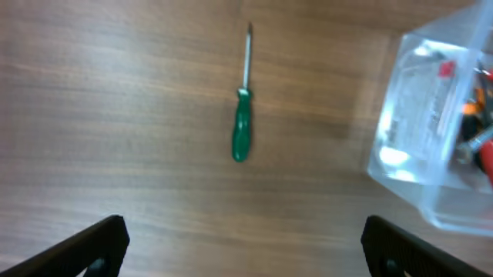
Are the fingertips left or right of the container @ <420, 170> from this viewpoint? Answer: Left.
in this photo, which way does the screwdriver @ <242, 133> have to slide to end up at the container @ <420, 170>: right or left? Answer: Right.
